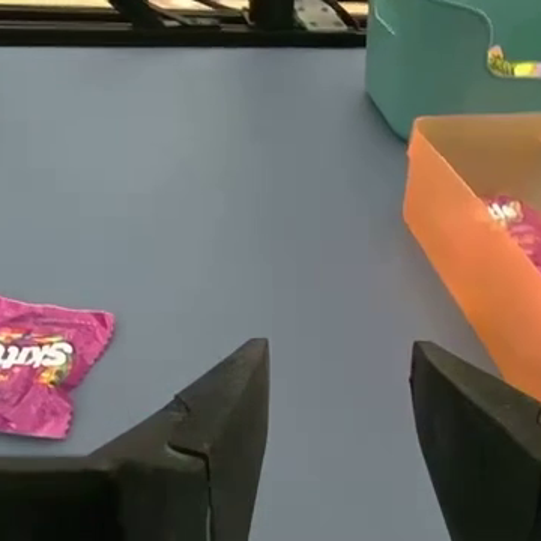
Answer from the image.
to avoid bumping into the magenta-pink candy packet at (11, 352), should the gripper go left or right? right
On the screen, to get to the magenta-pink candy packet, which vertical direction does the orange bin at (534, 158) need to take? down
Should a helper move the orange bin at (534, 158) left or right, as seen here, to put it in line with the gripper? left
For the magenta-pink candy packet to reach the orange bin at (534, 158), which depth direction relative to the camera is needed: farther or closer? farther
